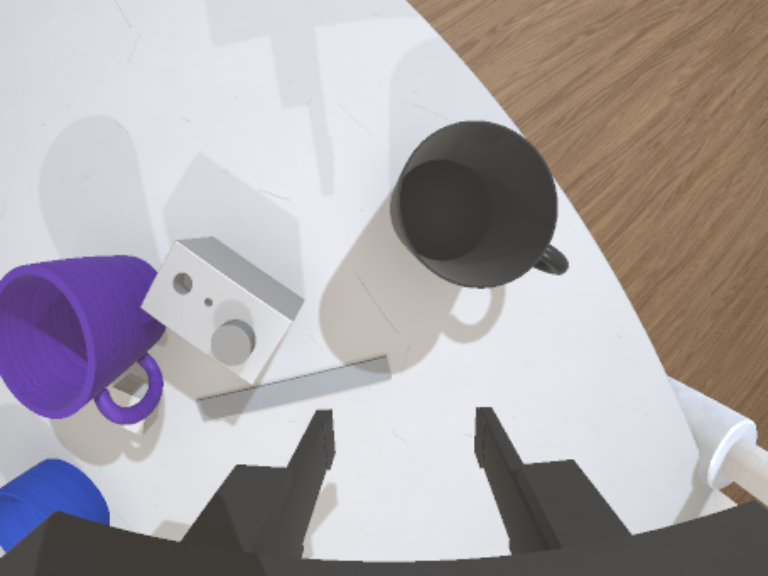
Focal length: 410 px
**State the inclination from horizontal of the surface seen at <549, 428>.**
Approximately 0°.

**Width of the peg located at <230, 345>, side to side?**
Approximately 2.1 cm.

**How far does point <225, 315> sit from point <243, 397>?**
Approximately 9.6 cm.

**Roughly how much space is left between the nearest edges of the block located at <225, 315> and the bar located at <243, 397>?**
Approximately 2.2 cm.

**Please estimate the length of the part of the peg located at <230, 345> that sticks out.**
Approximately 1.2 cm.

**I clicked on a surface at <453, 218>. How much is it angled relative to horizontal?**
Approximately 0°.

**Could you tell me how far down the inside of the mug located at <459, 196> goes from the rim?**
Approximately 7.9 cm.

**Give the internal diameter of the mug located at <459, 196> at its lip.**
Approximately 7.7 cm.

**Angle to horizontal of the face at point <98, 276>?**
Approximately 88°.

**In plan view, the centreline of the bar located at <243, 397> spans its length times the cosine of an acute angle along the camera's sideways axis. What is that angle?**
Approximately 13°.

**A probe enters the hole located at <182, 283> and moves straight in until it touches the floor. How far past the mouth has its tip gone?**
Approximately 1.6 cm.

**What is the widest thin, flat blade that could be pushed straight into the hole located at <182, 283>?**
Approximately 1.1 cm.

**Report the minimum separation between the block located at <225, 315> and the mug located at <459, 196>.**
Approximately 6.8 cm.

